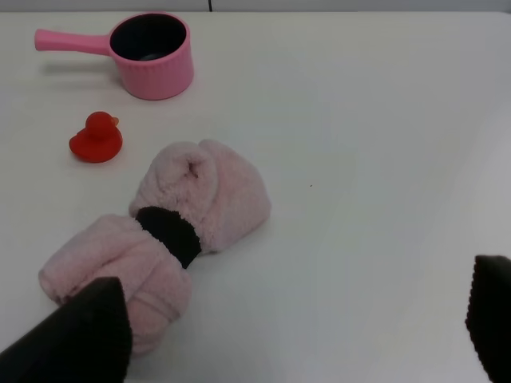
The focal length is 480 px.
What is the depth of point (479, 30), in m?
0.603
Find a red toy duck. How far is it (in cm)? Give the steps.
Location: (96, 137)
Opposite edges: (82, 160), (116, 118)
Size in the image = sqrt((116 - 82)^2 + (160 - 118)^2) = 54 px
Physical size: about 5.4 cm
Depth = focal length * physical size / size in the image = 480 * 5.4 / 54 = 48.0 cm
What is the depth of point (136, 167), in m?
0.481
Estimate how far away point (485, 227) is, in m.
0.422
